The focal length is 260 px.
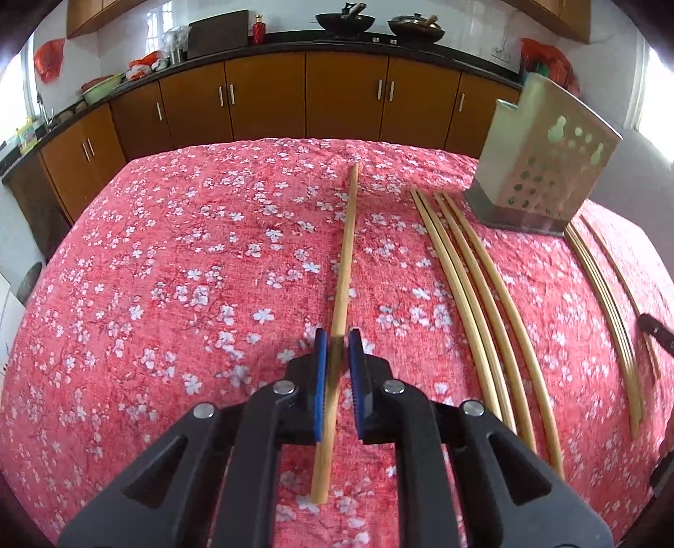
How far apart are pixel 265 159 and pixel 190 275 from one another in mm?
161

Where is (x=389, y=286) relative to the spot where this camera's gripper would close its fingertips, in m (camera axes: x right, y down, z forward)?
(0.033, -0.028, 0.025)

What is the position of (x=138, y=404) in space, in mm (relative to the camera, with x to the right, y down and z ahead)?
(-106, 69, 96)

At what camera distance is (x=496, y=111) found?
153 millimetres

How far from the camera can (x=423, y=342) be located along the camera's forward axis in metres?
0.13

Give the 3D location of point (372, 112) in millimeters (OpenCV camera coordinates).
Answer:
(176, -798, 1081)

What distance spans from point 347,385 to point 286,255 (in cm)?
9.1

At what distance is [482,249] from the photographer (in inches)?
6.83

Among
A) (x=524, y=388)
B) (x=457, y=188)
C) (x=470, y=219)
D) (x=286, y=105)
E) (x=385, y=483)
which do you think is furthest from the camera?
(x=286, y=105)

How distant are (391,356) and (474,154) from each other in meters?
1.56

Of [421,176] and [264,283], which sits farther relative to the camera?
[421,176]

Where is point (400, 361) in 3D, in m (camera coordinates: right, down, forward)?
(0.033, 0.044, 0.125)

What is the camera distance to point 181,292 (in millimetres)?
143

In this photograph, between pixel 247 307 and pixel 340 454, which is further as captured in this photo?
pixel 247 307

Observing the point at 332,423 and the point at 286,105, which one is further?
the point at 286,105

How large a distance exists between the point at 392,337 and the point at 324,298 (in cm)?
4.4

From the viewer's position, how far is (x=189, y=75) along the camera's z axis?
0.81 meters

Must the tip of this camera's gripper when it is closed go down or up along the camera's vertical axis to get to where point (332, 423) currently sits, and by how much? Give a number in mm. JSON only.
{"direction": "down", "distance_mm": 32}

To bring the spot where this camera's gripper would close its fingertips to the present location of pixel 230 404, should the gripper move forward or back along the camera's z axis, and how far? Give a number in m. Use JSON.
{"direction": "back", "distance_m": 0.025}

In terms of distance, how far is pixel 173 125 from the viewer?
1000 millimetres

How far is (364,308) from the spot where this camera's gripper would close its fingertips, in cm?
2.7

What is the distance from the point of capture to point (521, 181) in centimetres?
16.1

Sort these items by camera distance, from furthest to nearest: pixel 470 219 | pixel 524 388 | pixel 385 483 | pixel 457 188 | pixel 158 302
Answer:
pixel 457 188
pixel 470 219
pixel 158 302
pixel 524 388
pixel 385 483

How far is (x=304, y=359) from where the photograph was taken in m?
0.09

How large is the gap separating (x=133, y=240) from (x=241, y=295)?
0.13 meters

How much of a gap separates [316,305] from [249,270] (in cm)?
5.0

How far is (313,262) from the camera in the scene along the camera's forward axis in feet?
0.54
